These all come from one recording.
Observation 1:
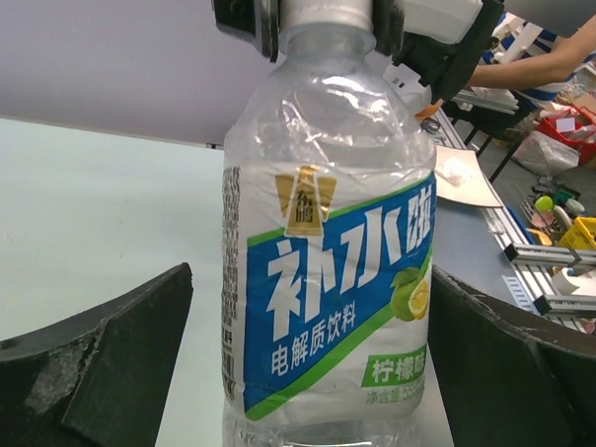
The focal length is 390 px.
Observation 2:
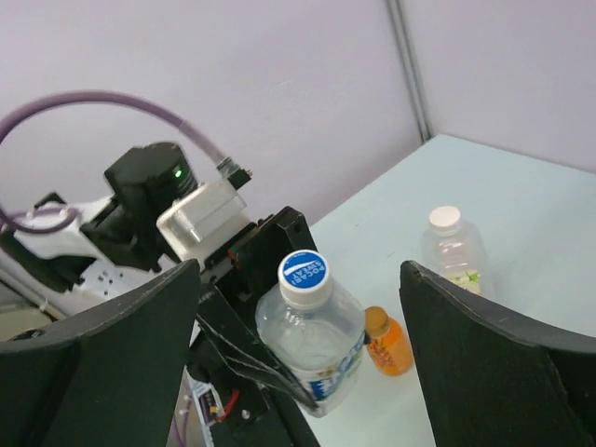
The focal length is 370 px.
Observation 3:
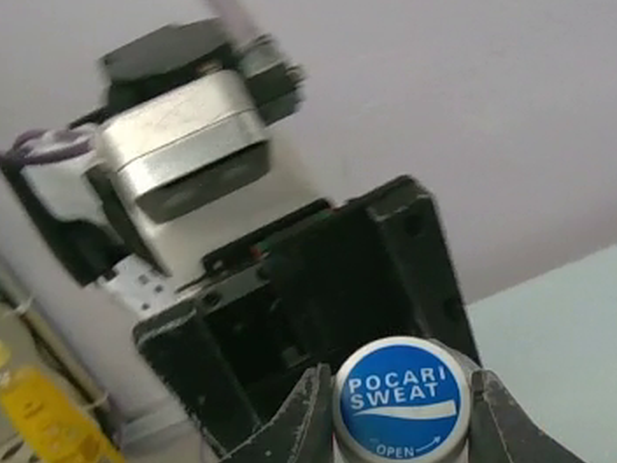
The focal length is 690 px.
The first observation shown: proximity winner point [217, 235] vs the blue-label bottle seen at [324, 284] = The blue-label bottle seen at [324, 284].
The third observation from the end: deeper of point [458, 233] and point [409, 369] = Point [458, 233].
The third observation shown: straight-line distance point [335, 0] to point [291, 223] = 57.2cm.
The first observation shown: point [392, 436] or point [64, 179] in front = Point [392, 436].
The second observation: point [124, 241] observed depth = 34.1cm.
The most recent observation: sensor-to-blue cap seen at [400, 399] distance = 13.4cm.
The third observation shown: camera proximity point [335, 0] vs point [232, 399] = Point [232, 399].
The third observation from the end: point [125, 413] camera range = 9.8cm.
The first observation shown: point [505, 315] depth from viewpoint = 9.3cm.
